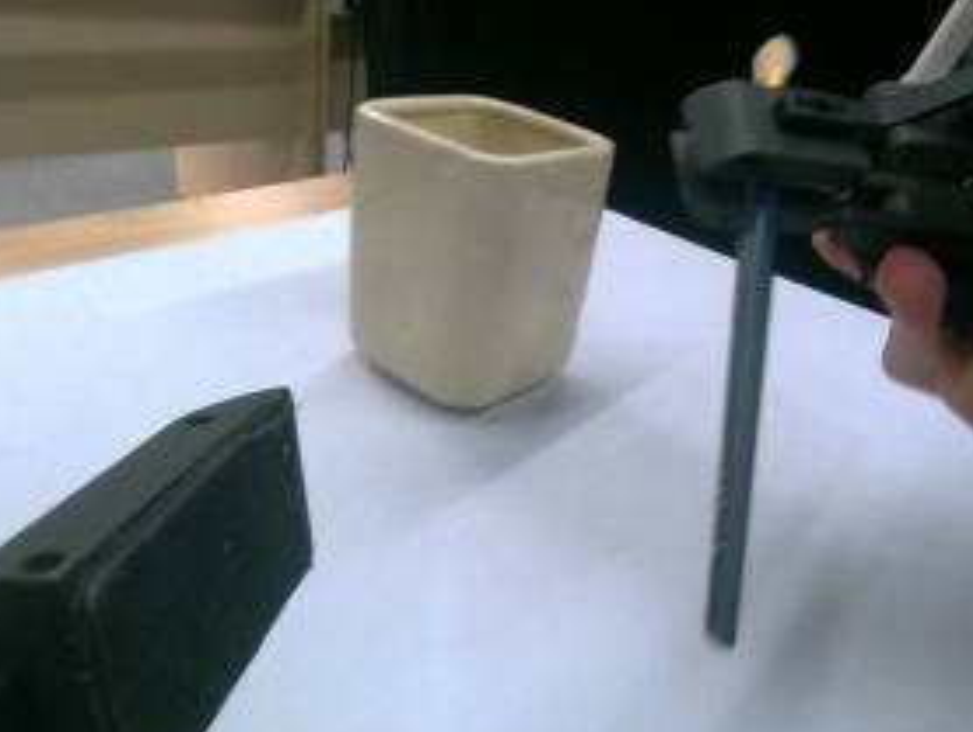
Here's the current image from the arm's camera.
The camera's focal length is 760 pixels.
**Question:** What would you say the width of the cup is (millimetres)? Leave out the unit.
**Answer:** 95

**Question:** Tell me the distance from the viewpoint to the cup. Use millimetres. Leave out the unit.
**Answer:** 261

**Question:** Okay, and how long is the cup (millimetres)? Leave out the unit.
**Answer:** 136

